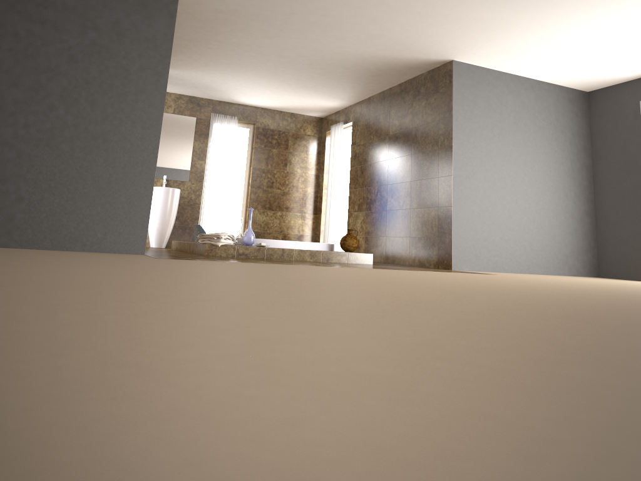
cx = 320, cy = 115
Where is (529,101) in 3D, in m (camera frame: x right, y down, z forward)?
(2.74, -0.19, 7.08)

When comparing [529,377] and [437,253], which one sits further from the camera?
[437,253]

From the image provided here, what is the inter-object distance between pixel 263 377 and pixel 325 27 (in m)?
5.41

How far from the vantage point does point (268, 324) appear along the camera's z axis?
1.12 metres

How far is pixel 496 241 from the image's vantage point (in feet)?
21.0

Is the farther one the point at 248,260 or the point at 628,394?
the point at 248,260

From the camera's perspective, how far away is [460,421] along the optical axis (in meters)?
0.54

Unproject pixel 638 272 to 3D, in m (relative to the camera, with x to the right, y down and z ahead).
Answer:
(3.83, 1.89, 6.51)

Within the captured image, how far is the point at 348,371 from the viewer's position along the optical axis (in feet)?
2.42

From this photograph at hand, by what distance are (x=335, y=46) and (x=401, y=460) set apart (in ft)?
20.1

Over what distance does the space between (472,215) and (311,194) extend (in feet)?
12.7

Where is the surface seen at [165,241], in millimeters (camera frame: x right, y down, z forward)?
(-2347, 1899, 8196)

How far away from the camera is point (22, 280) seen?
1.72 meters

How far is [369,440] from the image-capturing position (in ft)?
1.55

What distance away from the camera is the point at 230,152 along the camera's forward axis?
9197mm

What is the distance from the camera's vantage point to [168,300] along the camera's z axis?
1439 mm

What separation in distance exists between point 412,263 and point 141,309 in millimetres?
5946

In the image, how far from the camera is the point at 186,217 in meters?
8.70

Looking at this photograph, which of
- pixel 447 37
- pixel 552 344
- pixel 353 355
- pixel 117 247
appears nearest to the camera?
pixel 353 355

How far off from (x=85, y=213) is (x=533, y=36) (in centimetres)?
478

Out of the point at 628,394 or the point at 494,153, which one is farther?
the point at 494,153

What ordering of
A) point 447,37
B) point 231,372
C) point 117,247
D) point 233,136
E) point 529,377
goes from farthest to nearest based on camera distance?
point 233,136, point 447,37, point 117,247, point 529,377, point 231,372

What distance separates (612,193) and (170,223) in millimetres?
6210
